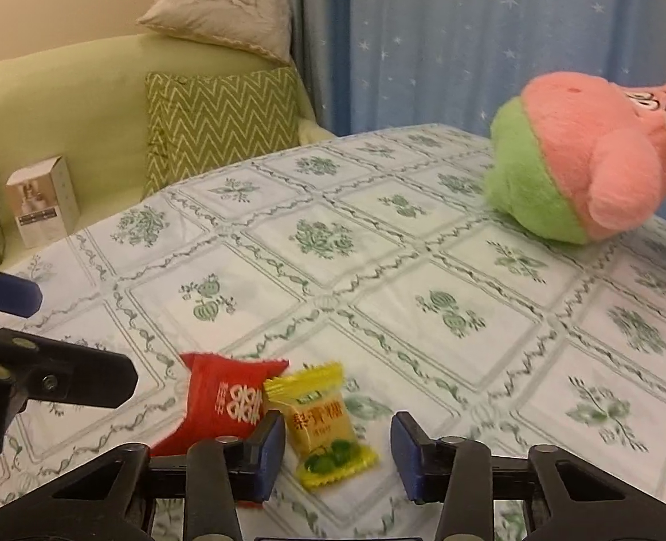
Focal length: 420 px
Question: Give me the depth of point <332, 288>. I need it in millimeters. No need to be exact. Answer in JSON.
Answer: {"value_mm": 233}

Question: From the camera, how far is point <501, 293> (millimeters)? No need to be exact. Answer in JSON.
Answer: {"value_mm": 237}

Question: Find the depth of point <189, 12>. I need it in millimeters. No need to be exact. Answer in JSON.
Answer: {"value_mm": 942}

Question: Q: distance between point <189, 12> and point <408, 305> (millimeters)? No need to be exact. Answer in JSON.
Answer: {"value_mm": 1091}

